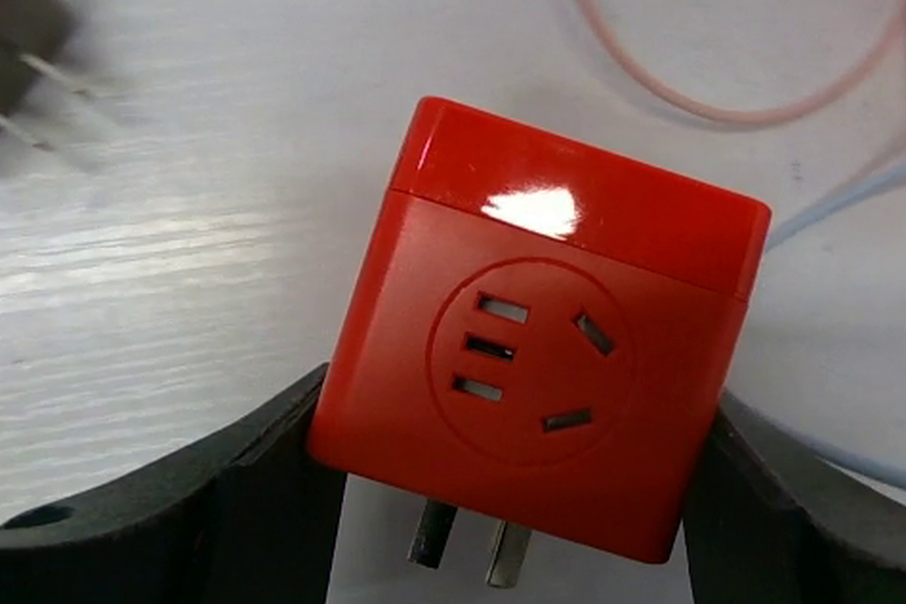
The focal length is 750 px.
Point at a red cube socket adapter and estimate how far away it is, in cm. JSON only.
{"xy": [548, 307], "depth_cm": 11.1}
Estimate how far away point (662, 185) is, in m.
0.112
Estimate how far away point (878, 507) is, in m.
0.082
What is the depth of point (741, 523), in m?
0.098
